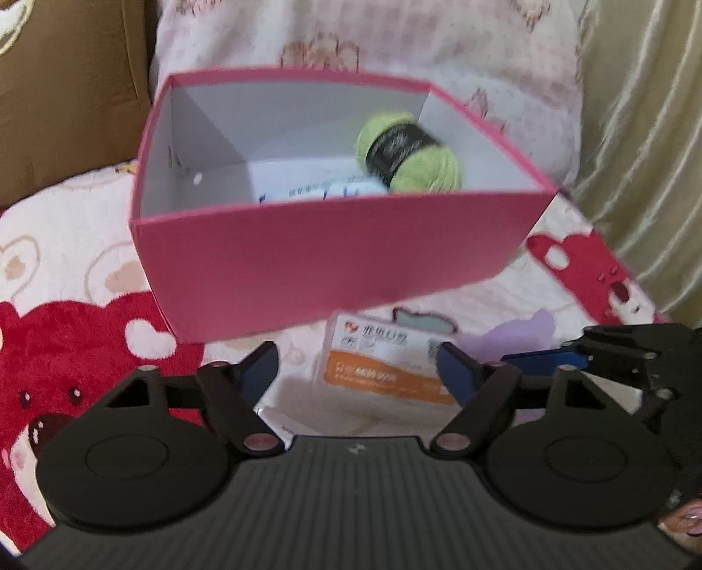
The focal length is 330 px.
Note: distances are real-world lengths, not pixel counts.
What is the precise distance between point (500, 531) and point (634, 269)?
791mm

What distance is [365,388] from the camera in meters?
0.17

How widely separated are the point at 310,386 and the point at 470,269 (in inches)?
6.07

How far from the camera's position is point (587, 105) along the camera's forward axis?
0.58m

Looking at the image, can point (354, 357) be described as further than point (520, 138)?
No

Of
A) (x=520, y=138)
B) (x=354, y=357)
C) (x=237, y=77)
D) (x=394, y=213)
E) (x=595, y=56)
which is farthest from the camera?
(x=595, y=56)

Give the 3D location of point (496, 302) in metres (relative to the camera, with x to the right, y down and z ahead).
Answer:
(0.126, 0.028, 0.273)

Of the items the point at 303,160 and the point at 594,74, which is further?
the point at 594,74

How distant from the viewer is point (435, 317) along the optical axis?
0.25m

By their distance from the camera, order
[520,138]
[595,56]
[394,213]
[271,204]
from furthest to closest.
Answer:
1. [595,56]
2. [520,138]
3. [394,213]
4. [271,204]

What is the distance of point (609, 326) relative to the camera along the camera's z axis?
0.16 meters

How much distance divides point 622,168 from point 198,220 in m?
0.88

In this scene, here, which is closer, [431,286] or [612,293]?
[431,286]

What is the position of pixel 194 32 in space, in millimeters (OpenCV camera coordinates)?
(-169, -251, 246)

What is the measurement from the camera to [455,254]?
0.732 ft

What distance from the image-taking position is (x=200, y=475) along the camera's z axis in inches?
1.85

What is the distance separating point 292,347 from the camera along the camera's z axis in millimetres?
212

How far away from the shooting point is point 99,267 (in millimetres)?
205

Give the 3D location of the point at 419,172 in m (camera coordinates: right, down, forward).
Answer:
(0.059, -0.089, 0.285)

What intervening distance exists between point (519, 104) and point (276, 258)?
401 mm

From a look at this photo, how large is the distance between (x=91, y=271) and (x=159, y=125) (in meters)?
0.13

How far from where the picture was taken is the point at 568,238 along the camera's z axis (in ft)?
1.20

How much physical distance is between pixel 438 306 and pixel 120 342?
0.791 feet
